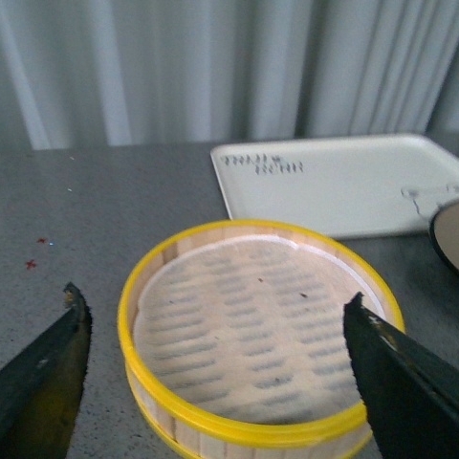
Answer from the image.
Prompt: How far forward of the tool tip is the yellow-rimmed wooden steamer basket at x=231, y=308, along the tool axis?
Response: approximately 7.4 inches

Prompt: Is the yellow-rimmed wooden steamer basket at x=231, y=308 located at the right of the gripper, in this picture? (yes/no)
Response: yes

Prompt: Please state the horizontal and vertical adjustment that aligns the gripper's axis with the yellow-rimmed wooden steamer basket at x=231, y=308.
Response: right 1.5 inches, down 6.3 inches

